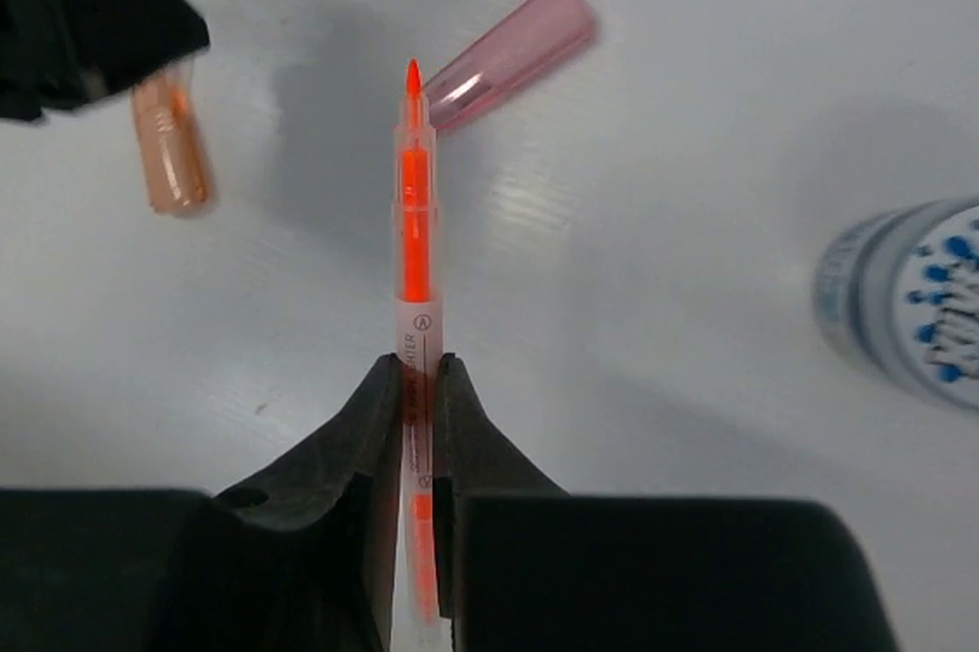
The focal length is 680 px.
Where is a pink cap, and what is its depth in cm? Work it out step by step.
Pixel: (505, 54)
Edge pixels: (486, 33), (528, 88)
Span in the image = √((528 - 486)² + (88 - 33)²) = 69 px
Physical span ≈ 2.8 cm
Depth = focal length × physical span / span in the image = 680 × 2.8 / 69 = 27.6 cm
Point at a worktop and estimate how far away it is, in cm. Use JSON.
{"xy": [692, 447], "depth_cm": 27.1}
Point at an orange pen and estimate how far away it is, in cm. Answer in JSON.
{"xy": [414, 206], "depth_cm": 12.8}
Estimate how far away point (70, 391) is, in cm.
34.5
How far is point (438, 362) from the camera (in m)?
0.136
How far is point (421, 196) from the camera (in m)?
0.128
